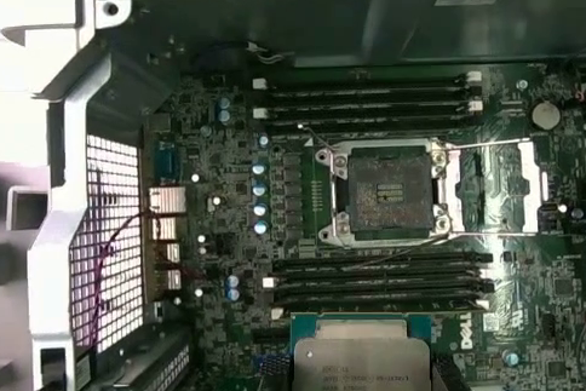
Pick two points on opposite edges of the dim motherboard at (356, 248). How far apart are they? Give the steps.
Physical span ≈ 29.9 cm
Edge pixels: (153, 250), (580, 246)
Span in pixels = √((580 - 153)² + (250 - 246)²) = 427 px
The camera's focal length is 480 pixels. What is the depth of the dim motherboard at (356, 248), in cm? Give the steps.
Depth = focal length · physical span / span in pixels = 480 · 29.9 / 427 = 33.6 cm
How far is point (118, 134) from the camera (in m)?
0.272
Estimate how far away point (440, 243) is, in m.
0.341
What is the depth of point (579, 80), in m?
0.348
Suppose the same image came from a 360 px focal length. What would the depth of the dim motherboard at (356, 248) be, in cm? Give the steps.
Depth = focal length · physical span / span in pixels = 360 · 29.9 / 427 = 25.2 cm
